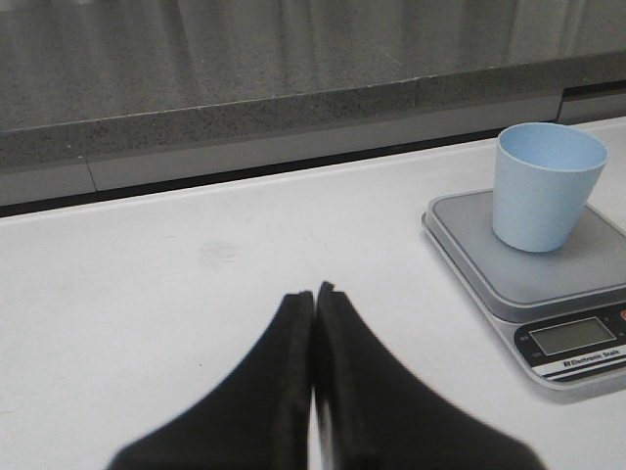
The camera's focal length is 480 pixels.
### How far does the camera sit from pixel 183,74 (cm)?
roughly 59.5 cm

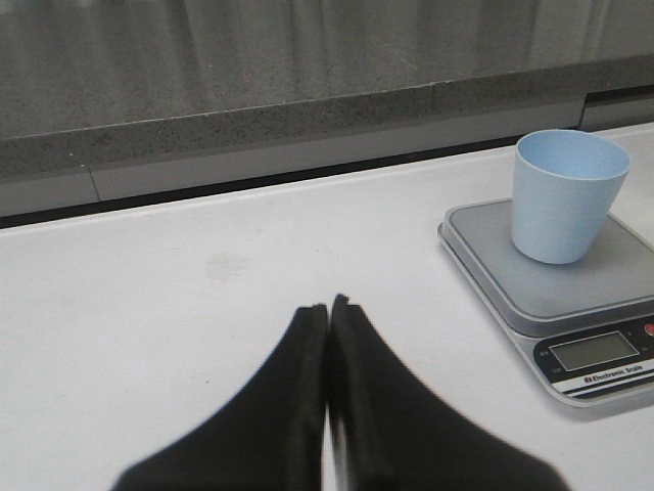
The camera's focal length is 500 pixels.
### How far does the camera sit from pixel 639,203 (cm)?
roughly 51.5 cm

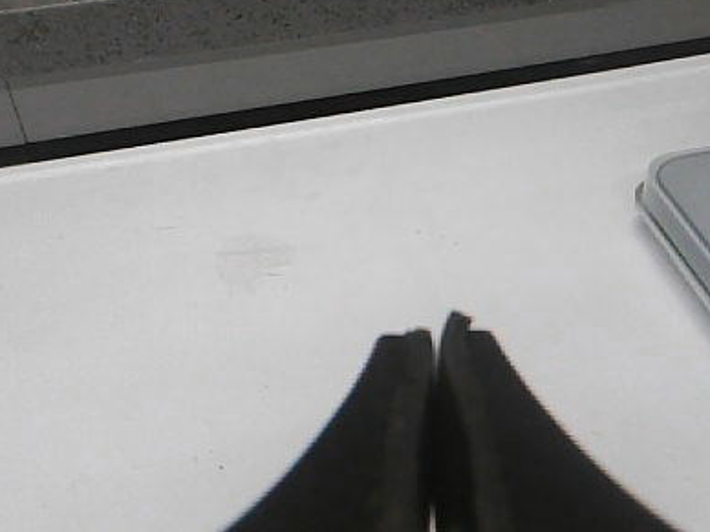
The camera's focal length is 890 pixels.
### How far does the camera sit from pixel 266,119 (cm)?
roughly 57.6 cm

